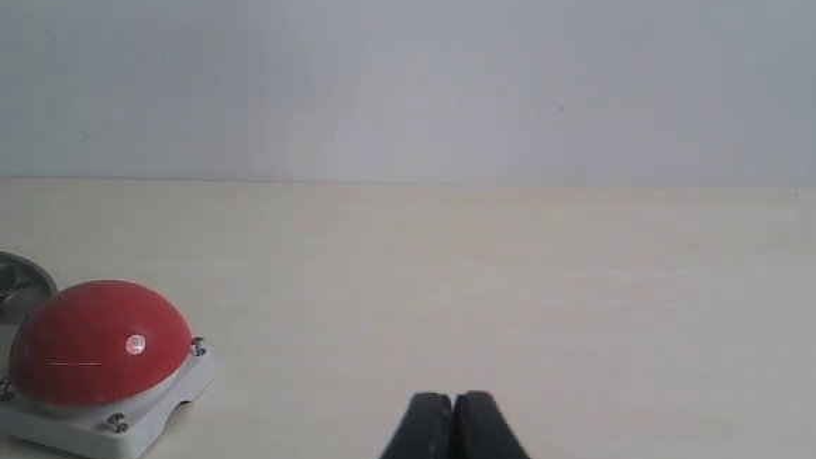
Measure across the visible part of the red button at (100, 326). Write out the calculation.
True size ≈ 6.6 cm
Edge pixels: (100, 280), (100, 403)
Apparent size = 403 - 280 = 123 px
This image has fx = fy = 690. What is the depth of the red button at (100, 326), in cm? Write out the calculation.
Depth = focal length · true size / apparent size = 690 · 6.6 / 123 = 37.0 cm
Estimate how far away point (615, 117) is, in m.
0.67
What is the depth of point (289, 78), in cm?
63.6
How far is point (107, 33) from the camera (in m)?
0.61
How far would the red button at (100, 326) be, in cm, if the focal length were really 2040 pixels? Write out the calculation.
Depth = focal length · true size / apparent size = 2040 · 6.6 / 123 = 109.5 cm
